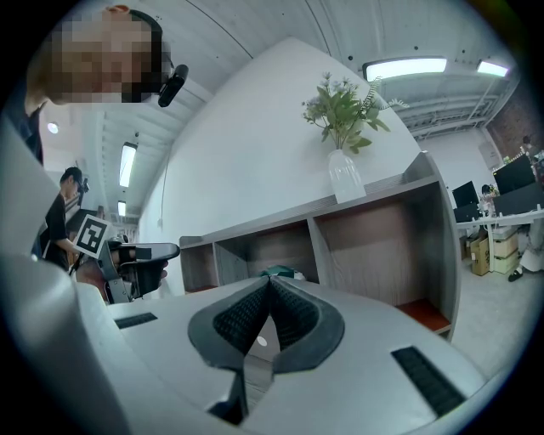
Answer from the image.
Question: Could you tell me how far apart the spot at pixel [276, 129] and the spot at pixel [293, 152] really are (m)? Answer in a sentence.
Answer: Going straight from the spot at pixel [276, 129] to the spot at pixel [293, 152] covers 0.154 meters.

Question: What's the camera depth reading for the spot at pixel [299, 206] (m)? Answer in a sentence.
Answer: Along the camera's viewing axis, the spot at pixel [299, 206] is 0.381 meters out.

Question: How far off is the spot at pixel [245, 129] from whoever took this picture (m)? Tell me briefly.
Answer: The depth of the spot at pixel [245, 129] is 0.581 meters.

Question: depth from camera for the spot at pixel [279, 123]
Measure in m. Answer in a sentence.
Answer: The range from the camera to the spot at pixel [279, 123] is 0.470 meters.

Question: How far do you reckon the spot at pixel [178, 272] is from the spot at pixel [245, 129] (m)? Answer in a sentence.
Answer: The real-world distance between the spot at pixel [178, 272] and the spot at pixel [245, 129] is approximately 1.136 meters.

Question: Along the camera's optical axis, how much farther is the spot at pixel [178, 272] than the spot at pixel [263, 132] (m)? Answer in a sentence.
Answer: The camera's distance to the spot at pixel [178, 272] is greater than its distance to the spot at pixel [263, 132] by 0.349 meters.

